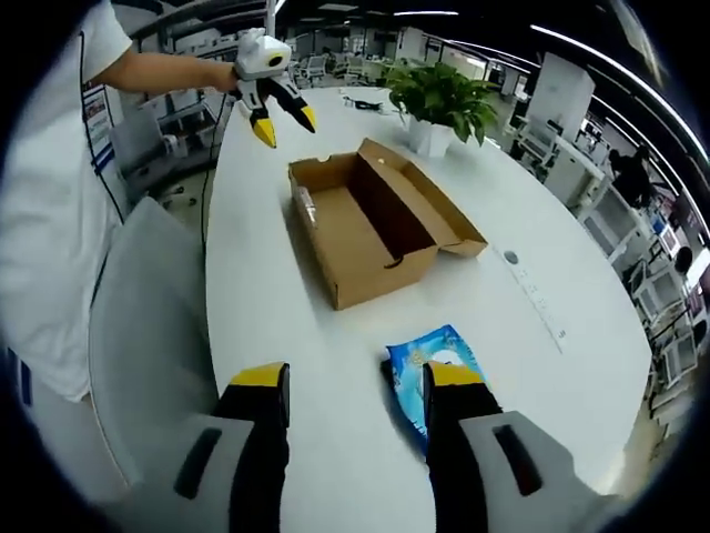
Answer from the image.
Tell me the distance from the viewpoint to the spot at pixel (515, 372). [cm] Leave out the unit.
28.7
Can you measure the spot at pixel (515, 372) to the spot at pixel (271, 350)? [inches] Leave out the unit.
15.2
